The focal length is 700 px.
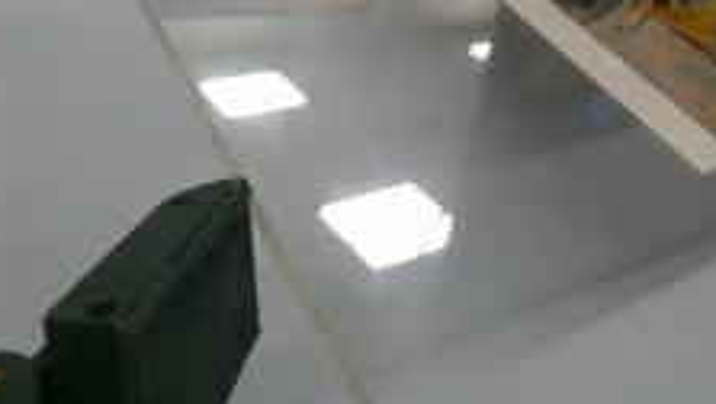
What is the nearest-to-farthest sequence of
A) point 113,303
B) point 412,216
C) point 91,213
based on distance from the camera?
1. point 113,303
2. point 91,213
3. point 412,216

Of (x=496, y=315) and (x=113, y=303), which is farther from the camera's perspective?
(x=496, y=315)

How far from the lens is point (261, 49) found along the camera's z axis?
0.600 ft

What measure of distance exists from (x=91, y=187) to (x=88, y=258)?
0.053 ft

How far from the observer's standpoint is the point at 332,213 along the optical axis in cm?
16.2

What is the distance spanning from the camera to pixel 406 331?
0.496 ft

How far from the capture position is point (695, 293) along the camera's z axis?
180 millimetres

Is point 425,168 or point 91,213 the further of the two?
point 425,168

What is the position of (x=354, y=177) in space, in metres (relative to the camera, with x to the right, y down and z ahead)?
(0.000, -0.006, 0.170)

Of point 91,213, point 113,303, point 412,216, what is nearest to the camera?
point 113,303

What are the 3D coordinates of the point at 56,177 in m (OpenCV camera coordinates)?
(-0.061, -0.005, 0.148)

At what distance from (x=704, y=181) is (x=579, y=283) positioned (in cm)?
6.9

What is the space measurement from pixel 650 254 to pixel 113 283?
153 millimetres

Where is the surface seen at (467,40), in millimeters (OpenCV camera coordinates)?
(34, -50, 209)

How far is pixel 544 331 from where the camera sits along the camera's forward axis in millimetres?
161

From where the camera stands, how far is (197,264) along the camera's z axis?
78 mm

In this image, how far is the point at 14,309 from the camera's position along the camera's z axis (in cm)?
13.2

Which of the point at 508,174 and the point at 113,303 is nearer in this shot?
the point at 113,303

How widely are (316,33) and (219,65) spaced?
0.100 ft

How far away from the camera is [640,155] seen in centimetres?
20.5

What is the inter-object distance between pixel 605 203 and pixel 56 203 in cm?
13.6

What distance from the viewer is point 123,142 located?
0.16 metres

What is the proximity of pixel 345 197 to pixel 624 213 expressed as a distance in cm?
8.1
